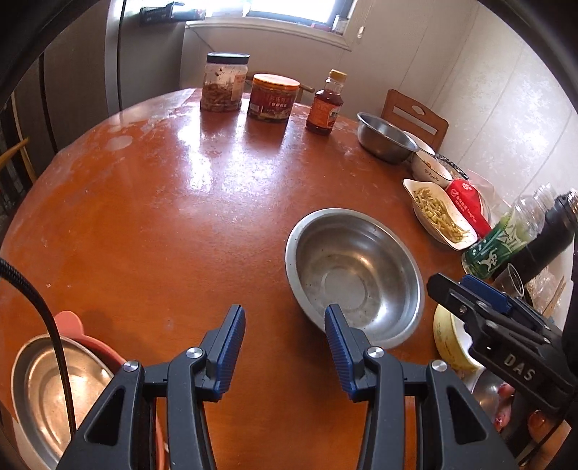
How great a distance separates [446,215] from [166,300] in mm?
493

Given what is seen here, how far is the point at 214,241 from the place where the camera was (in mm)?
220

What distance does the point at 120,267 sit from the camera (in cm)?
17.4

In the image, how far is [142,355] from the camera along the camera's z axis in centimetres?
13.9

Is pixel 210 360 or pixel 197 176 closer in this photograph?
pixel 210 360

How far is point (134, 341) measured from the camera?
143 mm

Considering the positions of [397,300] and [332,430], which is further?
[397,300]

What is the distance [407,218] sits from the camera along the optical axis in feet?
1.103

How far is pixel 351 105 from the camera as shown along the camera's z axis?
107.5 cm

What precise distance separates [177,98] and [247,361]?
2.077 feet

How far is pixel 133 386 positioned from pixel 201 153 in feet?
1.082

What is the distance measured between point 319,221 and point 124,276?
20.1 centimetres

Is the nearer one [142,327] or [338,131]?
[142,327]

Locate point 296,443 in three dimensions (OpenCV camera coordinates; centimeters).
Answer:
(0.8, 15.4, 12.9)

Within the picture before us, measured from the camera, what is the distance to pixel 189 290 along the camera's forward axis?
0.184 metres

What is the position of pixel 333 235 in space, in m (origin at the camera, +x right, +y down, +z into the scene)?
(0.049, -0.018, 0.231)

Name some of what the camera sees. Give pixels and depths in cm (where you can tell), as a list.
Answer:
- pink plate (72, 320)
- wide steel bowl (354, 275): 23.7 cm
- cream bowl (448, 344): 17.7 cm
- sauce bottle (325, 105): 37.7 cm
- steel plate (43, 391)
- round wooden table (163, 203): 23.2 cm

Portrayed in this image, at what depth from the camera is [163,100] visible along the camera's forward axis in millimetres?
419
